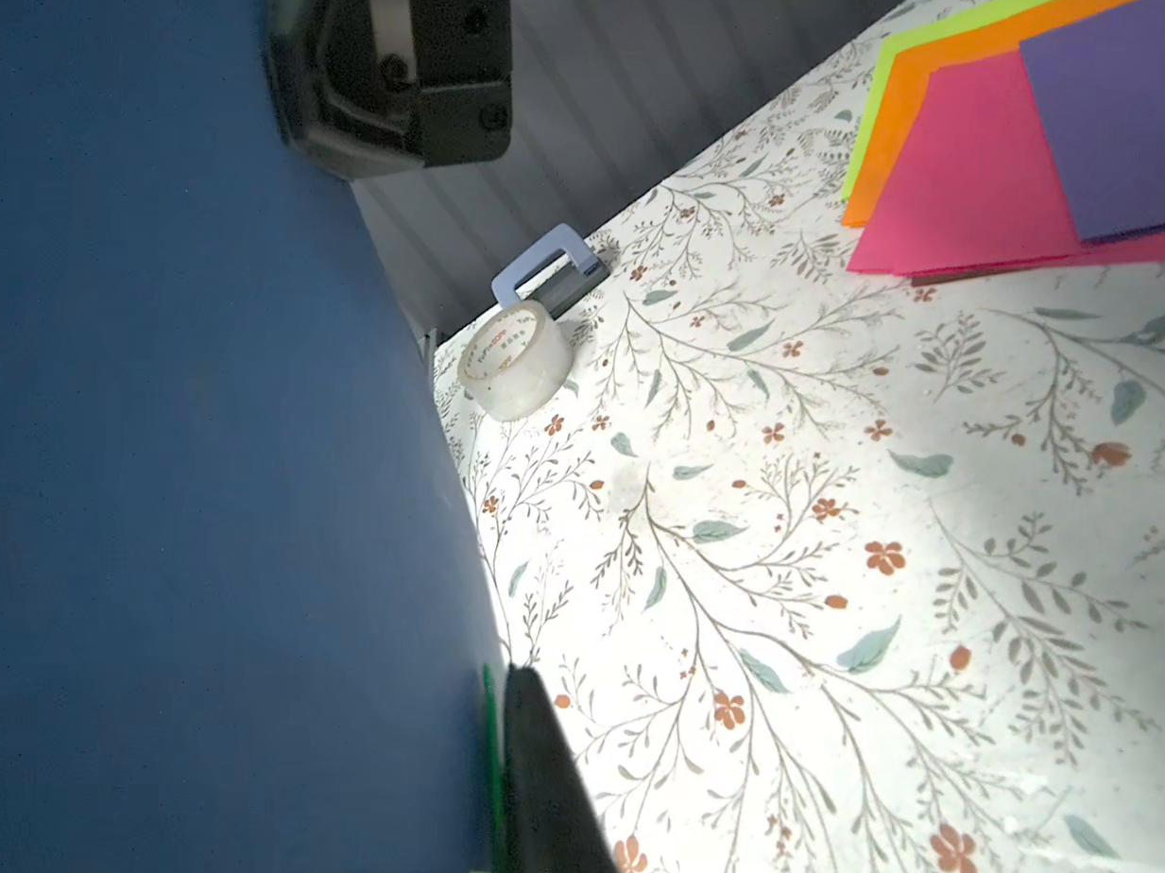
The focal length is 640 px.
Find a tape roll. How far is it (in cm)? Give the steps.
Location: (518, 350)
Opposite edges: (474, 400), (557, 324)
Span in pixels = sqrt((557 - 474)**2 + (400 - 324)**2) = 113 px
Actual span ~ 9.3 cm
Depth = focal length * actual span / span in pixels = 640 * 9.3 / 113 = 52.7 cm
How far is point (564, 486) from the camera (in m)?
0.452
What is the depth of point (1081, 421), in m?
0.273
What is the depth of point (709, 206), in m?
0.582
